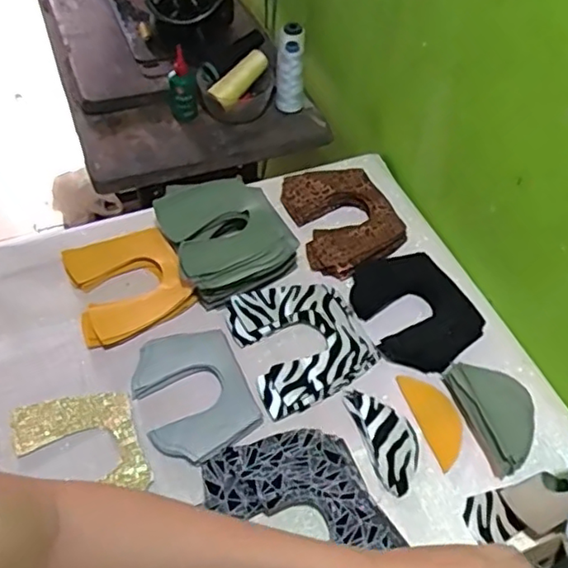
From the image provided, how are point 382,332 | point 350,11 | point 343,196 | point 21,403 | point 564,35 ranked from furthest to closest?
point 350,11 > point 343,196 > point 382,332 > point 21,403 > point 564,35

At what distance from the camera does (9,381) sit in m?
0.68

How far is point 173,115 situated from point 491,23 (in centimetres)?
52.3

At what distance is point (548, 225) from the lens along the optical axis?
0.66 meters

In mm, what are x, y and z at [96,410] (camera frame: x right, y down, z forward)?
(-204, 138, 661)

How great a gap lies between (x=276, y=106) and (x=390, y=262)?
1.217 ft

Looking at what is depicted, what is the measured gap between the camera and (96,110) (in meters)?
0.98

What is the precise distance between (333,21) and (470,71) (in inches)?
14.89

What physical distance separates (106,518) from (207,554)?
0.06 m

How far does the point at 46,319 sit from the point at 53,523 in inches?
16.88

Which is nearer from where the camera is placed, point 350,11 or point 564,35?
point 564,35

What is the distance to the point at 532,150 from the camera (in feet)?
2.07

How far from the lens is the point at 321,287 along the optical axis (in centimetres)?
76.9

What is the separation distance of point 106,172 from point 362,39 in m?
0.44

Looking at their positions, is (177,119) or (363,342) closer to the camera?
(363,342)

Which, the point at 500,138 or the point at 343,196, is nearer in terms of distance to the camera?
the point at 500,138

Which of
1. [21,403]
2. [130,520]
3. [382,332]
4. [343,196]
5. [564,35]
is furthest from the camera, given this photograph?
[343,196]

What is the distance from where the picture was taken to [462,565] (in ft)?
1.28

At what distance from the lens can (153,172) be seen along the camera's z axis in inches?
36.07

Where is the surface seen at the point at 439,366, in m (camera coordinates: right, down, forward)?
(0.179, 0.096, 0.707)

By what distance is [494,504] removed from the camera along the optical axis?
24.27 inches

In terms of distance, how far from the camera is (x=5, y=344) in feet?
2.35

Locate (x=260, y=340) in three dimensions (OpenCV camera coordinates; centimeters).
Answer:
(-2.8, 6.7, 72.5)
